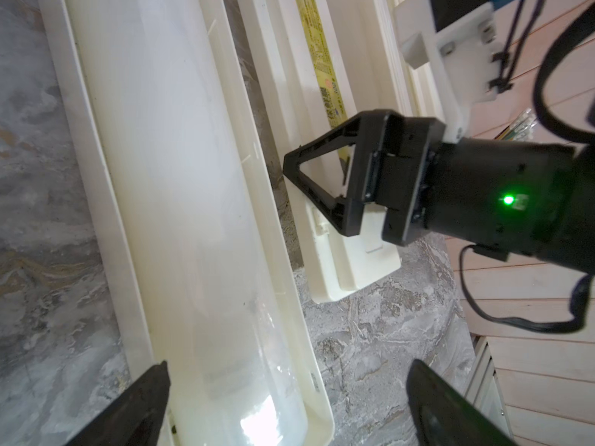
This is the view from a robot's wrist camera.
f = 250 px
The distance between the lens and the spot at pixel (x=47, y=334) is 12.2 centimetres.
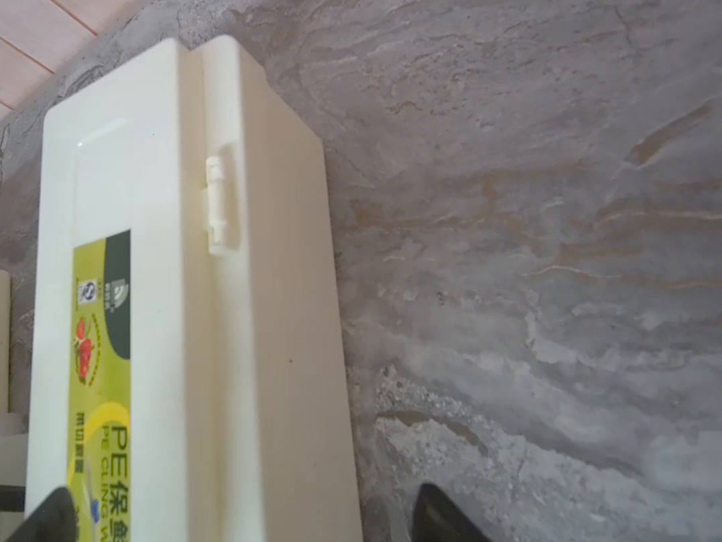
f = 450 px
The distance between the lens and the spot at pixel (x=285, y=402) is 14.1 centimetres.
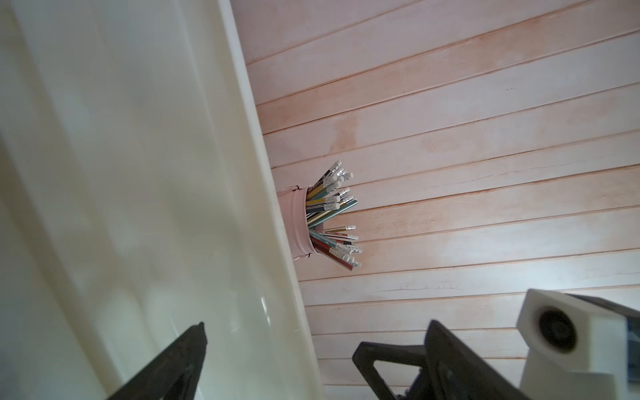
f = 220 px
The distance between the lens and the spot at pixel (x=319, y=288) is 53.6 centimetres.
